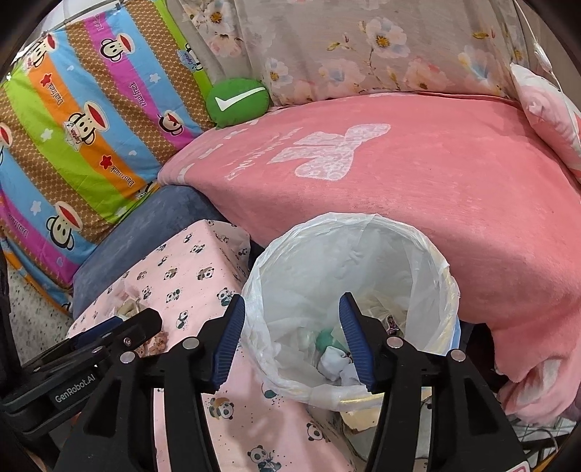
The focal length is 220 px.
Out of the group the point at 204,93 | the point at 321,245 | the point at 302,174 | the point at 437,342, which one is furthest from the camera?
the point at 204,93

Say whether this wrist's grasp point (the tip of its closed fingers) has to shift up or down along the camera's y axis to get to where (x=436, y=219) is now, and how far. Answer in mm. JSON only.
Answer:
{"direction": "up", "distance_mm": 68}

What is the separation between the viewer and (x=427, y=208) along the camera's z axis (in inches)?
9.90

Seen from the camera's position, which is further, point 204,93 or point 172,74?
point 204,93

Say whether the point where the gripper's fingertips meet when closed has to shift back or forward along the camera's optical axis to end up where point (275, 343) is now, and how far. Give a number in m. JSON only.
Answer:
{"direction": "forward", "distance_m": 0.102}

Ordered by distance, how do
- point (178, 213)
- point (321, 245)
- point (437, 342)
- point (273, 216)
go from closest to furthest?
1. point (437, 342)
2. point (321, 245)
3. point (273, 216)
4. point (178, 213)

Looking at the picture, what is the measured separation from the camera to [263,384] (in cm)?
20.5

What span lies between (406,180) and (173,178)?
91.2cm

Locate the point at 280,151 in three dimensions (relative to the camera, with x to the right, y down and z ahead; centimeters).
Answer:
(-2.8, -23.1, 52.9)

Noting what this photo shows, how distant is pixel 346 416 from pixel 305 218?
39.1 centimetres

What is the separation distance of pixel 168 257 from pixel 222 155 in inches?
15.72

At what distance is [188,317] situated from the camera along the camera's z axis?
0.309m

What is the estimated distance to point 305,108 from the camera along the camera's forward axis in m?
0.839

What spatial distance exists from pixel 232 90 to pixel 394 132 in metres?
1.001

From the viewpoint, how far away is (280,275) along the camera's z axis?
0.327 metres

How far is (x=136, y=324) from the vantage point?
110 mm

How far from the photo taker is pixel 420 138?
37.3 cm

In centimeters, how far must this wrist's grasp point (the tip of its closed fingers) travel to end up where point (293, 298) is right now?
23.8

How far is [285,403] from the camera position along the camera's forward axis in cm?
18.4

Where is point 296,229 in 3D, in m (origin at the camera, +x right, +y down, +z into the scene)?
(0.007, -0.021, 0.328)

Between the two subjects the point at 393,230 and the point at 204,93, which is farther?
the point at 204,93

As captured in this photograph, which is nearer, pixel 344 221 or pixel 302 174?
pixel 344 221

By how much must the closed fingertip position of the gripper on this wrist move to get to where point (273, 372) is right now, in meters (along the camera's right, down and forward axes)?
(-0.019, 0.089, 0.066)

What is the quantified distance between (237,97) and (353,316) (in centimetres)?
126.9

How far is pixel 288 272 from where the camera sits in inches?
13.39

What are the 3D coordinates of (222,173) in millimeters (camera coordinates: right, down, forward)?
(-190, -193, 571)

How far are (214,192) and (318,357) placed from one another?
20.56 inches
